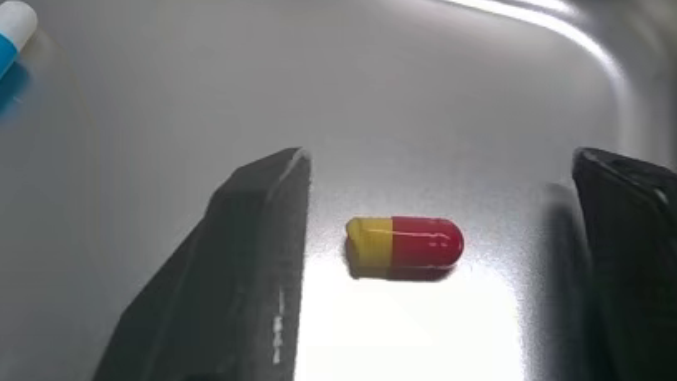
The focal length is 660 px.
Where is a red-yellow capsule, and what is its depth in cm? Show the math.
Position in the image: (403, 243)
Opposite edges: (350, 242), (463, 242)
Size in pixels = 463 − 350 = 113 px
Actual size ≈ 1.7 cm
Distance = focal length × actual size ÷ size in pixels = 660 × 1.7 ÷ 113 = 9.9 cm
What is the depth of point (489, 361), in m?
0.093
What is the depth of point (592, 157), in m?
0.106
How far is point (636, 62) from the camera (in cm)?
12.2
